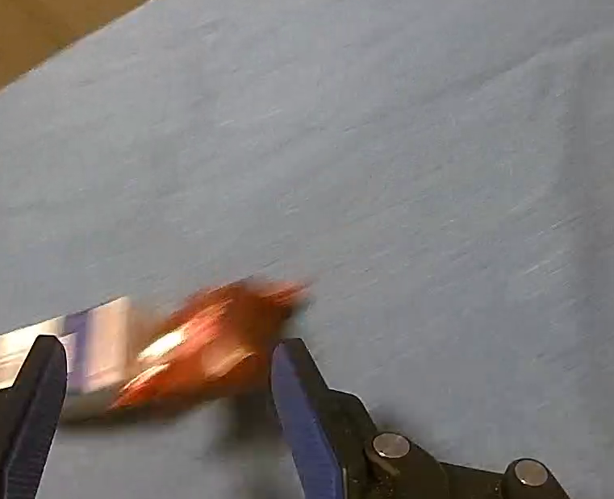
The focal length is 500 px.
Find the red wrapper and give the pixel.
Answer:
(208, 347)

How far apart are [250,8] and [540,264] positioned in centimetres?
26.2

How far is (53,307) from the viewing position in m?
0.247

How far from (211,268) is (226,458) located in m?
0.085

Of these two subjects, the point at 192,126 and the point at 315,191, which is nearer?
the point at 315,191

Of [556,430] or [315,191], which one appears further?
[315,191]

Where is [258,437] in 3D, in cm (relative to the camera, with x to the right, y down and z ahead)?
(-1.5, 6.8, 17.0)

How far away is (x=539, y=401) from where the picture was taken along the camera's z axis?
0.459ft

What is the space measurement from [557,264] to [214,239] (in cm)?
14.9

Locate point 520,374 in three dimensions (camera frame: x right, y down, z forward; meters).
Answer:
(0.071, 0.040, 0.147)

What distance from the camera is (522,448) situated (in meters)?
0.135

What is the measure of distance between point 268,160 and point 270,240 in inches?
1.83

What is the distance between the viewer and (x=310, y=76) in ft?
0.834

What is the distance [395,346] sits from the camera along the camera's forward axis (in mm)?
169

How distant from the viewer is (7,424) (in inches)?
2.86

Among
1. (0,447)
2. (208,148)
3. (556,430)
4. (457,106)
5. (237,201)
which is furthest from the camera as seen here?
(208,148)

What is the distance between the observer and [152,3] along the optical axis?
39.5cm

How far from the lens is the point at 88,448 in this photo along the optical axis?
19.1 cm
